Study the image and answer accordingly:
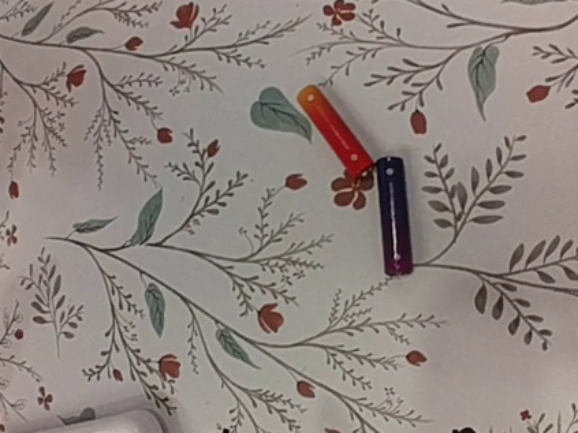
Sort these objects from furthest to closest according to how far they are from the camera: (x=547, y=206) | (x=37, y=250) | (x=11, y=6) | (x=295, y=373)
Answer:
(x=11, y=6) > (x=37, y=250) > (x=295, y=373) > (x=547, y=206)

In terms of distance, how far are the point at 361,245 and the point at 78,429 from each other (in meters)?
0.153

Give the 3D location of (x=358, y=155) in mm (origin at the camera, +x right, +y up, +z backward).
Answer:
(26, 23, -170)

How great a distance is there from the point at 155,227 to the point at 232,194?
0.041 metres

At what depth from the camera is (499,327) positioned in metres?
0.154

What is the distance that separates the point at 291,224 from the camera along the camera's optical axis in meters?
0.185

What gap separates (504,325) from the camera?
0.153m

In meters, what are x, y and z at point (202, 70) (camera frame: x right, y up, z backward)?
(-0.041, 0.068, -0.210)

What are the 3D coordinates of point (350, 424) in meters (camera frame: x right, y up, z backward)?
(0.022, -0.079, -0.165)

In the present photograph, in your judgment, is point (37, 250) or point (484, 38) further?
point (37, 250)

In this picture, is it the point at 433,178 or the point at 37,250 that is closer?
the point at 433,178

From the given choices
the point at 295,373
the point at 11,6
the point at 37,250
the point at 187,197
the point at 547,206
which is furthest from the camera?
the point at 11,6

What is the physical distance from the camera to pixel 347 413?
0.166 metres

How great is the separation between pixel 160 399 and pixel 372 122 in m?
0.150

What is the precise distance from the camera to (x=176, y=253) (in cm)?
19.9

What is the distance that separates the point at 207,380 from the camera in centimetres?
18.7

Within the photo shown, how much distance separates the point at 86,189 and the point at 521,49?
0.694 ft

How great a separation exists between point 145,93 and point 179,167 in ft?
0.152

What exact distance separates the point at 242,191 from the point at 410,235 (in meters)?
0.071

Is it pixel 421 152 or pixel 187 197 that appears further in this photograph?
pixel 187 197

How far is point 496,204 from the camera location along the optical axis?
0.160 metres

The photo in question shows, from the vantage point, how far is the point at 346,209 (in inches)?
7.03

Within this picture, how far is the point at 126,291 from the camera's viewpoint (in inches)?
8.09
